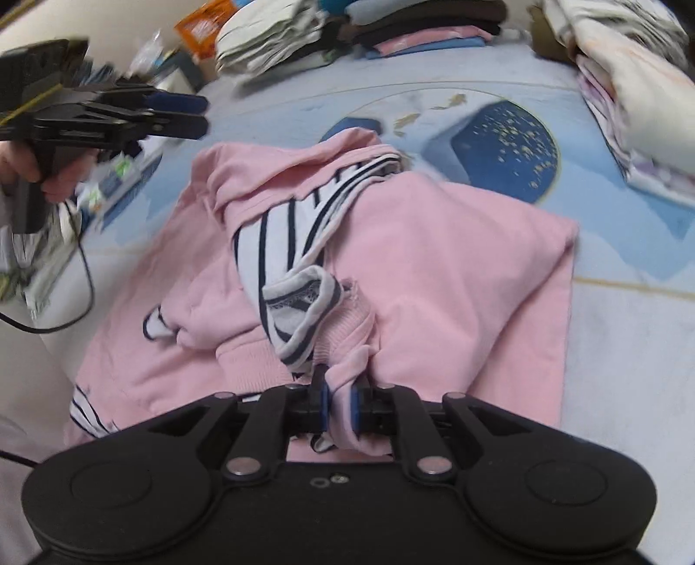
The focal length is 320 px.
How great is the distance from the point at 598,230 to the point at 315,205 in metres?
0.204

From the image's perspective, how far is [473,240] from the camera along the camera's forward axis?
14.9cm

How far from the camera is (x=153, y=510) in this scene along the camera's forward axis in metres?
0.040

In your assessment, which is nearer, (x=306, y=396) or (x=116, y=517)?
(x=116, y=517)

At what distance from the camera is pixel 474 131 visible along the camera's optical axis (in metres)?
0.265

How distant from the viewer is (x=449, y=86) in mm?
323

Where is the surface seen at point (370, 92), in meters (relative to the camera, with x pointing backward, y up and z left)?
(-0.367, 0.272, -0.041)

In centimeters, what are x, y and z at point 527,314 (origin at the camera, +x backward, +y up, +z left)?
(-15.5, -0.9, -10.3)

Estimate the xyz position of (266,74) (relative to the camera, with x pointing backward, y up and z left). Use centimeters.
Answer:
(-51.8, 43.8, 14.4)

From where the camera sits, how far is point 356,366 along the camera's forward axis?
132mm

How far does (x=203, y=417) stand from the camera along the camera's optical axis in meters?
0.074

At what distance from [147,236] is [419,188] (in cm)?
35.4

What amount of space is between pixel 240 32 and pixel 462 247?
0.570 meters

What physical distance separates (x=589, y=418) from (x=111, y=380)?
376mm

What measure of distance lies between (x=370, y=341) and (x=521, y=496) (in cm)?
10.5

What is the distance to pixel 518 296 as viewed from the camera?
14.3 cm

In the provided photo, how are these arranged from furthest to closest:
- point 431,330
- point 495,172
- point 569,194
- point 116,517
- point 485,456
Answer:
point 495,172, point 569,194, point 431,330, point 485,456, point 116,517

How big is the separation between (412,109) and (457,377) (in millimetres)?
310

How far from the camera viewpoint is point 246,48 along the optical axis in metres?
0.431

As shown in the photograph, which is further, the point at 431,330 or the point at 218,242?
the point at 218,242

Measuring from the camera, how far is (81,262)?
0.436 metres

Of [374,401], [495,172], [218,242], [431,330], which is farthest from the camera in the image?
[218,242]

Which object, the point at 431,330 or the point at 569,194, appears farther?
the point at 569,194
